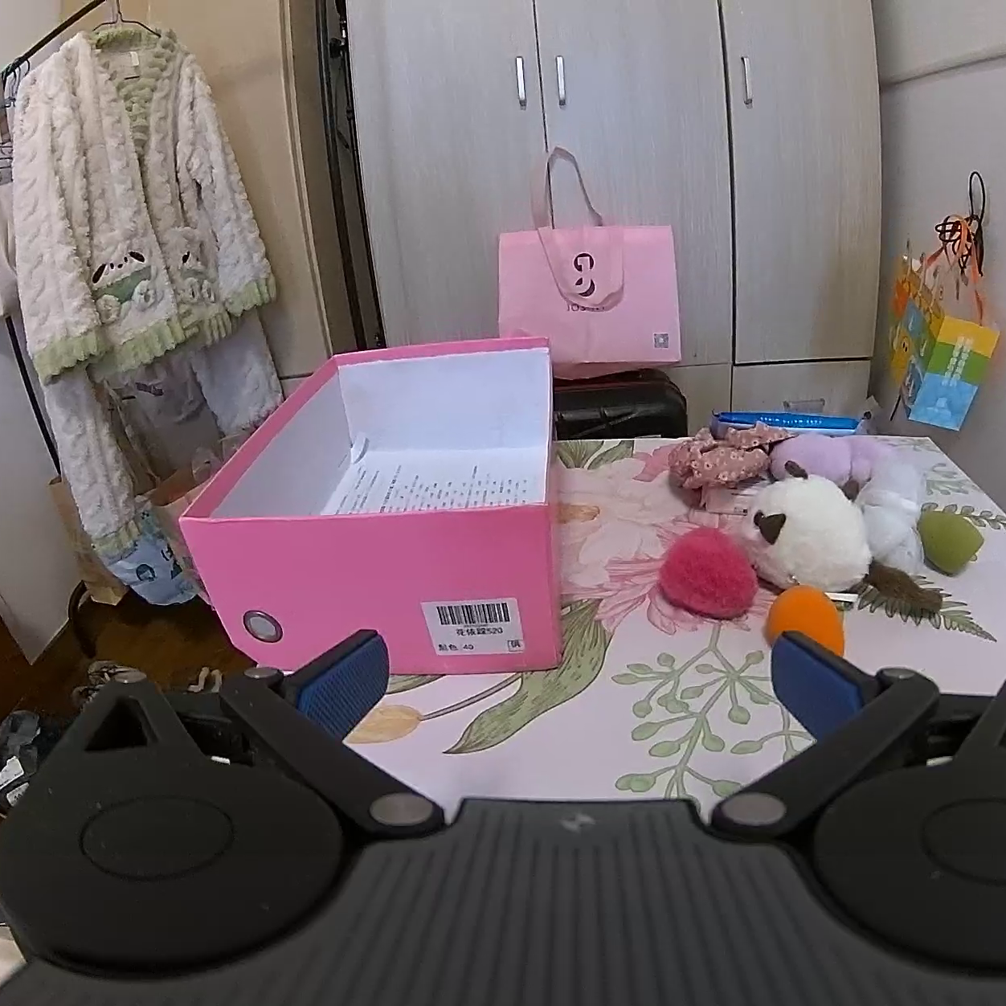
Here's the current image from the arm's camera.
(1) Suppose the camera faces due south. Is the pink pompom on the west or east side of the green sponge at (952, 541)? Answer in JSON.
Solution: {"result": "east"}
(2) Would panning the wrist camera slightly left bring the pink pompom nearer the image centre? Answer in JSON.
Solution: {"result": "no"}
(3) Which side should I shove the orange sponge at (805, 611) from, right or left, so it slides out of the frame across the more distant side edge? Answer in JSON.
Solution: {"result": "right"}
